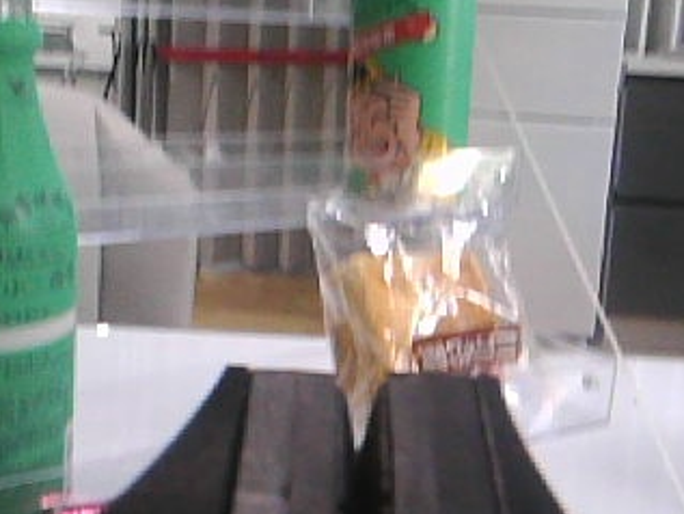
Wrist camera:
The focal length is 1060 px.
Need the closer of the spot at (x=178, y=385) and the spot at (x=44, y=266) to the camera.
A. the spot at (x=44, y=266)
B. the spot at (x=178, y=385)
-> A. the spot at (x=44, y=266)
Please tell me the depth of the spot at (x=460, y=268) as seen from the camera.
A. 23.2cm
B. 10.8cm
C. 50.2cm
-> C. 50.2cm
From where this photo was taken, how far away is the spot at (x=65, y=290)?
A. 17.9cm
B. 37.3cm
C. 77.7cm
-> B. 37.3cm
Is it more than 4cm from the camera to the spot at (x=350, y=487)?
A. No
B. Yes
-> B. Yes
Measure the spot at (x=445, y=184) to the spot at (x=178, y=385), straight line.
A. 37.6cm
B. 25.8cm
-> A. 37.6cm
